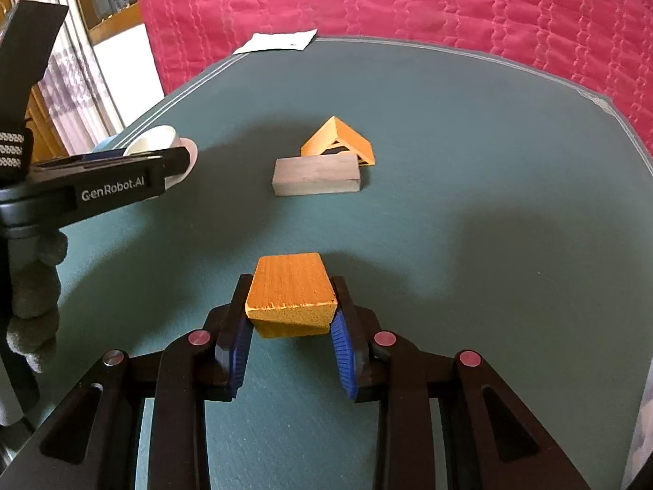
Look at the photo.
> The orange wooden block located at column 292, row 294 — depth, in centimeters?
roughly 9.7 cm
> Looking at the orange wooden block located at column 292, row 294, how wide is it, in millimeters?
roughly 30 mm
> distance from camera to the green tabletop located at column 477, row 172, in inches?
roughly 7.5 in
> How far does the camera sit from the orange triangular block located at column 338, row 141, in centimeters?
roughly 19.8 cm
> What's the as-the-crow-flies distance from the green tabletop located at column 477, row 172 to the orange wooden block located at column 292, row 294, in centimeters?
roughly 18.2 cm
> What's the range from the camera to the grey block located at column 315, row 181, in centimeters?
roughly 19.0 cm
